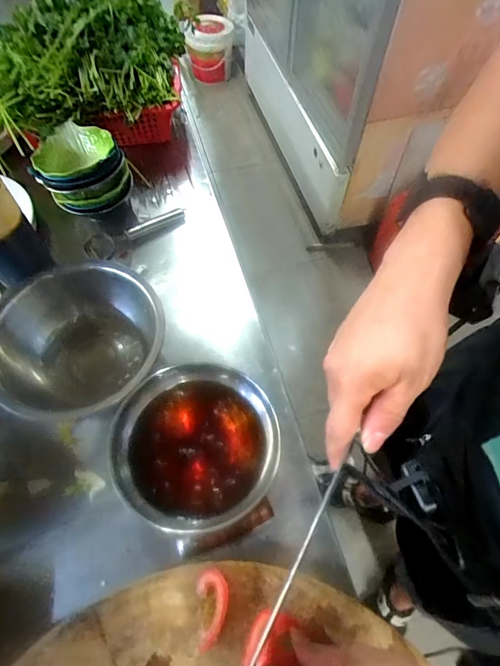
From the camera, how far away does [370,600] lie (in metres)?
1.047

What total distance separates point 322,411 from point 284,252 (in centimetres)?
75.8

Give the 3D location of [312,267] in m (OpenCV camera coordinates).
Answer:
(0.253, -0.263, 1.624)

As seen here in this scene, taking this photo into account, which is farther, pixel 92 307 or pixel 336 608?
pixel 92 307

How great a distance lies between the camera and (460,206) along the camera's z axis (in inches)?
10.25

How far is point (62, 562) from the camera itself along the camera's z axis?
444 millimetres

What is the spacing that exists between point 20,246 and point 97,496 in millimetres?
315

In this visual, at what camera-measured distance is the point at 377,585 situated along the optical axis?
42.37 inches

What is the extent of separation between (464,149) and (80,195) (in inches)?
19.76

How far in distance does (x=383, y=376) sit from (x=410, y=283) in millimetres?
61

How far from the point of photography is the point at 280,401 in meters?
0.515

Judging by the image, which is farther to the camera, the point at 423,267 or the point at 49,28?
the point at 49,28

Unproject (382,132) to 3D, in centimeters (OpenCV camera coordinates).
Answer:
(43.1, -65.2, 131.3)

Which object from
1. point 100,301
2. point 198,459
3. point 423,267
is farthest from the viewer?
point 100,301

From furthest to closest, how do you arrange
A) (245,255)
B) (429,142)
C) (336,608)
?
(245,255) > (429,142) > (336,608)

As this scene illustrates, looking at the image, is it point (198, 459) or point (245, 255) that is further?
point (245, 255)

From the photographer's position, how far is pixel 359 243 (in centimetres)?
166.9

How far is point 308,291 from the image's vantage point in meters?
1.585

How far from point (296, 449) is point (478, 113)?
0.384 metres

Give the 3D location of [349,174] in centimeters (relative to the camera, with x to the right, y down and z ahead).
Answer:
(34.3, -54.5, 138.5)

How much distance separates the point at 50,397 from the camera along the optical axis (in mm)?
511

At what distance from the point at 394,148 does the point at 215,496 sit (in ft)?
4.403

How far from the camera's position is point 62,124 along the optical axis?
2.051 ft
